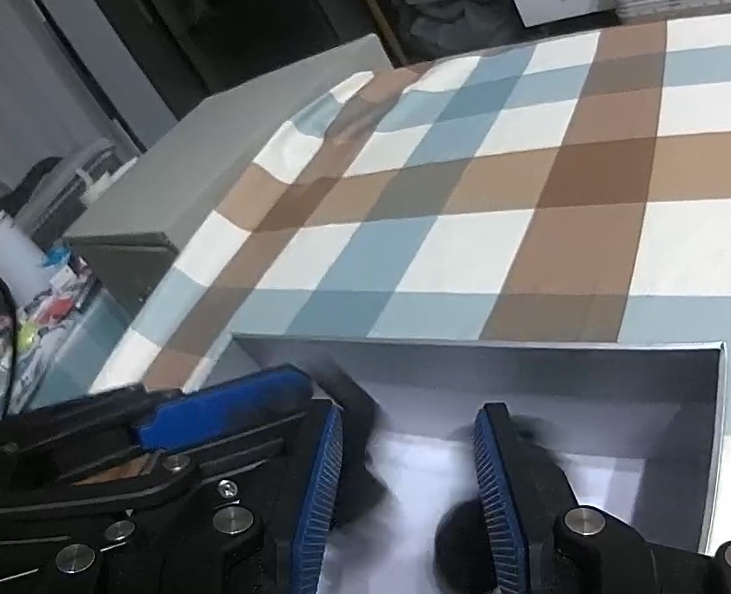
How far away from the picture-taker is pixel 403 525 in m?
0.185

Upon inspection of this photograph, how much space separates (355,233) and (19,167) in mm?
3158

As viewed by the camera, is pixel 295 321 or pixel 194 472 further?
pixel 295 321

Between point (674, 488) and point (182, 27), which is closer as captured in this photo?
point (674, 488)

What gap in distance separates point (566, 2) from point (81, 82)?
2.754m

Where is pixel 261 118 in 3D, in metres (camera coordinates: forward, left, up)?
(0.543, 0.113, 0.188)

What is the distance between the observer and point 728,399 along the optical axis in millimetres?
152

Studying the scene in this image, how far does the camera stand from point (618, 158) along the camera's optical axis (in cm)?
27.3

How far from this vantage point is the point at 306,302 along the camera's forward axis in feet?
1.080

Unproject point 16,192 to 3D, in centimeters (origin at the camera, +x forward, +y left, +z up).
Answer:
(184.7, 144.9, 41.1)

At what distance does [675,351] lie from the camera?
0.364ft

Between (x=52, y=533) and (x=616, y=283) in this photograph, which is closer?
(x=52, y=533)

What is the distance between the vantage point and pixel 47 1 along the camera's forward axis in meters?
2.352

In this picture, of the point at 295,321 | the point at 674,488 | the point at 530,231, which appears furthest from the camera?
the point at 295,321

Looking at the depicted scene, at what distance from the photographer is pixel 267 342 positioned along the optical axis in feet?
0.674

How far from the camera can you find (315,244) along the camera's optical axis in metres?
0.375

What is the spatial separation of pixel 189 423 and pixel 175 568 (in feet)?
0.339

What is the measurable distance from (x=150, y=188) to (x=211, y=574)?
590 millimetres

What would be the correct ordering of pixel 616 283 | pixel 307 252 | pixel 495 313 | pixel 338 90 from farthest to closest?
pixel 338 90 → pixel 307 252 → pixel 495 313 → pixel 616 283

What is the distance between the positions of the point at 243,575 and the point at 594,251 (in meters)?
0.216

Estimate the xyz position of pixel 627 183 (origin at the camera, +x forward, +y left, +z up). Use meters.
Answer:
(0.256, -0.139, 0.060)

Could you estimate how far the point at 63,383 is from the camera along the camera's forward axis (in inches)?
30.25

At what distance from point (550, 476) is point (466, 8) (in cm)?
190.7
